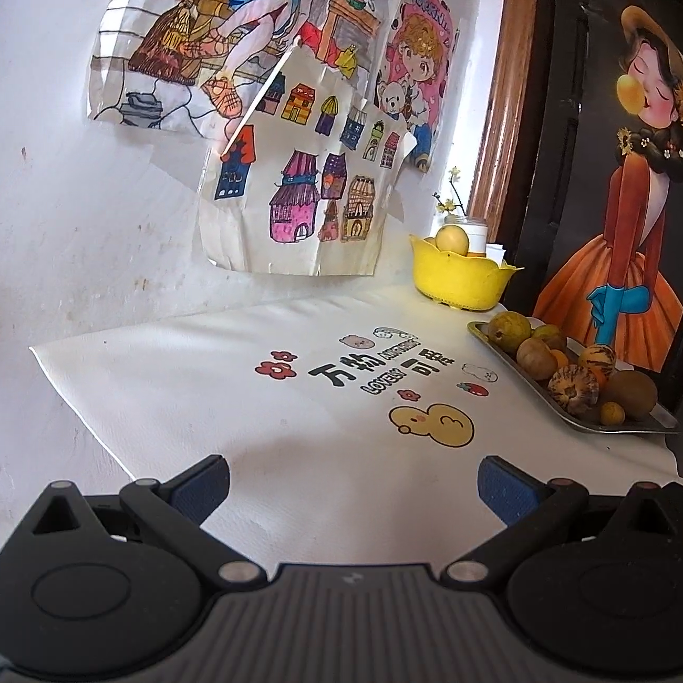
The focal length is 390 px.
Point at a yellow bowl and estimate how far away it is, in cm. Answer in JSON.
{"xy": [471, 283], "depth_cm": 62.1}
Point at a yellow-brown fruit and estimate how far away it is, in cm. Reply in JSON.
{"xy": [535, 359], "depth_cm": 39.1}
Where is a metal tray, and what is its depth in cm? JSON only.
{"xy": [660, 421], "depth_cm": 34.9}
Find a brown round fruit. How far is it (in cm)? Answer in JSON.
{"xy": [573, 385], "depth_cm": 32.6}
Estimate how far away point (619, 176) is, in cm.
81.8
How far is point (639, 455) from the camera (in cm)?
28.4
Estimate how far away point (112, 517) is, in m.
0.08
